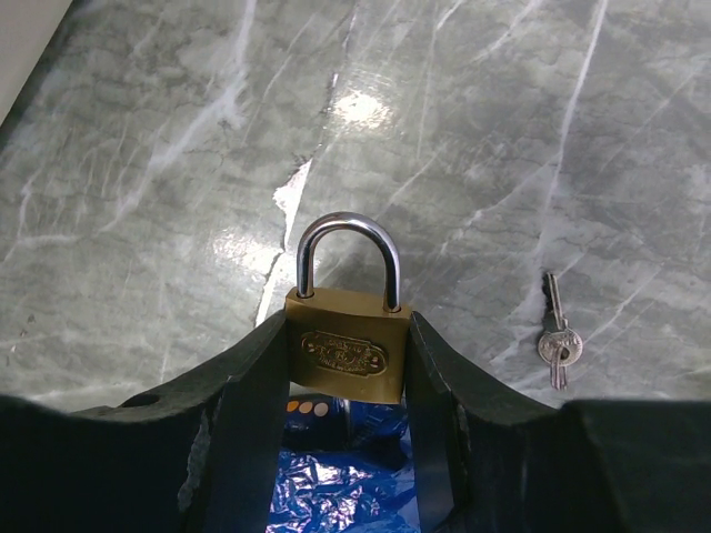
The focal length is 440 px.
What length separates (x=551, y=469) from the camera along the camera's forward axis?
0.111 feet

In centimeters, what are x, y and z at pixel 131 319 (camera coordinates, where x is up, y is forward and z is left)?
(-2.3, 18.4, 9.8)

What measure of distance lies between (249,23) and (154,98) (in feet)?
0.144

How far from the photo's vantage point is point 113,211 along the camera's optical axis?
172mm

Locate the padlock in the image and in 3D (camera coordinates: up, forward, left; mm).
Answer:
[347, 358], at (-28, 131, 5)

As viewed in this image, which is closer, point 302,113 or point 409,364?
point 409,364

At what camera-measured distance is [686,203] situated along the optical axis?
0.138 metres

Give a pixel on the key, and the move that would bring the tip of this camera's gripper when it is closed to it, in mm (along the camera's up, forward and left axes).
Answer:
(557, 343), offset (-10, 7, -75)

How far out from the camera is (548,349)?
15.8 centimetres

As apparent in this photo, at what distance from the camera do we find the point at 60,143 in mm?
167

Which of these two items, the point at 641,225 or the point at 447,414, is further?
the point at 641,225

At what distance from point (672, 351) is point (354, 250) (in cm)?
11.7

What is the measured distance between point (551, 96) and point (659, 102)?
0.104ft

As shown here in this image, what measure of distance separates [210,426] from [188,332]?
12.8 centimetres

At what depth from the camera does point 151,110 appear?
6.21 inches

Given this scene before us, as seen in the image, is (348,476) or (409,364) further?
(348,476)

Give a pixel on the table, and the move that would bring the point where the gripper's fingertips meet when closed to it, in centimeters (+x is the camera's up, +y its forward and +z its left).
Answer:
(499,133), offset (6.1, -0.8, -4.9)

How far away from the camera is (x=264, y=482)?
9.6 centimetres

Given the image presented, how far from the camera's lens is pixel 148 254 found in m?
0.175

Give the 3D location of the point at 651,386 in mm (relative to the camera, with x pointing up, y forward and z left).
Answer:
(-44, 156, -104)
